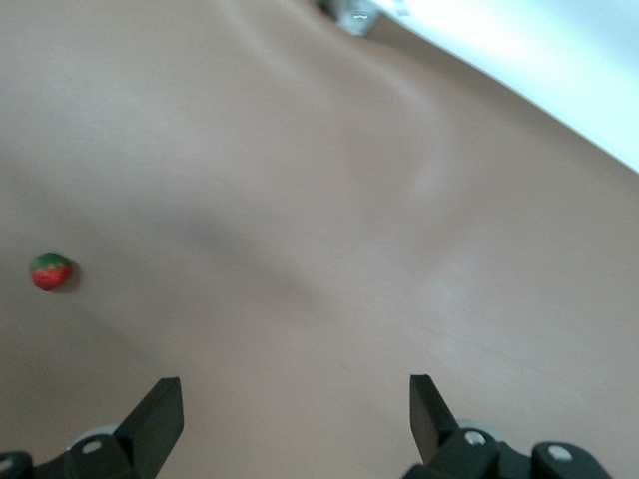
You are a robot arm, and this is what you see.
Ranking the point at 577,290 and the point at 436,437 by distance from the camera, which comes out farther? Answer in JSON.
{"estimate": "point at 577,290"}
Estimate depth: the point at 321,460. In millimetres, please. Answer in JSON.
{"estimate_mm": 372}
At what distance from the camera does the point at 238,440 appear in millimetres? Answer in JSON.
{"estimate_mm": 373}
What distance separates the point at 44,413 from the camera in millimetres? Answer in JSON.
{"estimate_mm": 372}
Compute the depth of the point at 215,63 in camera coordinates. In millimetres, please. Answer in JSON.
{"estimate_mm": 392}
